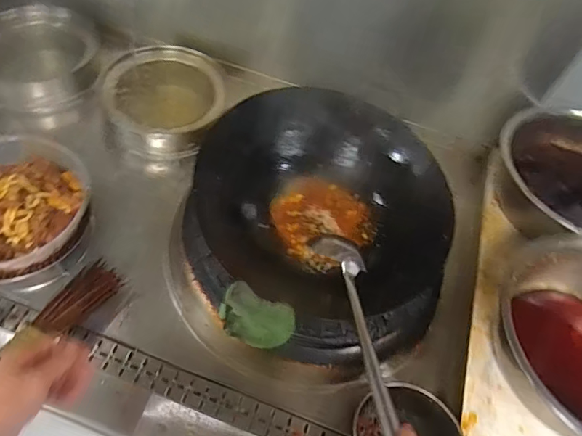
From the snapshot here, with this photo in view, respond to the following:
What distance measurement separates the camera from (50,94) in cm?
108.0

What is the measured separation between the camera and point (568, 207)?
3.874 ft

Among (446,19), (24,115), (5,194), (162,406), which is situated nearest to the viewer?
(162,406)

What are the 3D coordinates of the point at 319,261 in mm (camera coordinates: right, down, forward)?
(52, 82, 845)

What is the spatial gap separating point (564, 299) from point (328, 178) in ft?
1.679

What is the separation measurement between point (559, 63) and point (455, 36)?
0.900 feet

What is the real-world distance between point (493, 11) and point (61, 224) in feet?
3.804

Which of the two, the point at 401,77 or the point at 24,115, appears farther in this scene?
the point at 401,77

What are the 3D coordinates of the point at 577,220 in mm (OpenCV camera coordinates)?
(703, 5, 1161)

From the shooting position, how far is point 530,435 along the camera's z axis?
29.81 inches

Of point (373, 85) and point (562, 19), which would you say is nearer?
point (562, 19)

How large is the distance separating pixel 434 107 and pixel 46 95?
40.59 inches

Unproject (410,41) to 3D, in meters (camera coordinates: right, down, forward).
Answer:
(0.338, -0.507, 1.308)

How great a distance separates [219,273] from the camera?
2.485 ft

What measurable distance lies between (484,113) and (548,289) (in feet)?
1.781

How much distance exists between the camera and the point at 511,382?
800 millimetres

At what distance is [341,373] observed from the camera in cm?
75.7

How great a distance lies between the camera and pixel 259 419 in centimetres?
74.5

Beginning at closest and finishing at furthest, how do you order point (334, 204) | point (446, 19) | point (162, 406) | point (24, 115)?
point (162, 406), point (334, 204), point (24, 115), point (446, 19)

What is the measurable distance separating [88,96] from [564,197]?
1.234 m

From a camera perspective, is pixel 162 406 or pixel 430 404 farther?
pixel 430 404

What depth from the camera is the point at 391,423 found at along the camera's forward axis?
1.746ft

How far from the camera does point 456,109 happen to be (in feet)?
4.075
